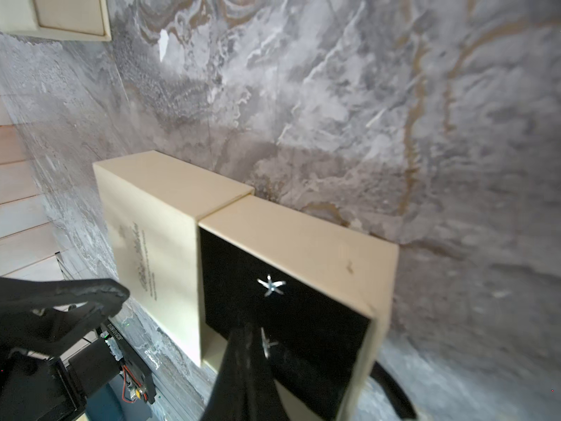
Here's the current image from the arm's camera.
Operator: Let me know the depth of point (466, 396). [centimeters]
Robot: 8.6 cm
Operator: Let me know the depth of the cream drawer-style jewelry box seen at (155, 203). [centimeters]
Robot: 8.6 cm
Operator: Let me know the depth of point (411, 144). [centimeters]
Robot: 7.0 cm
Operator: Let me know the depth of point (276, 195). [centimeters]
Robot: 9.9 cm
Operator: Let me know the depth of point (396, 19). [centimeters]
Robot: 6.3 cm
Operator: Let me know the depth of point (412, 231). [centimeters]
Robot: 7.8 cm
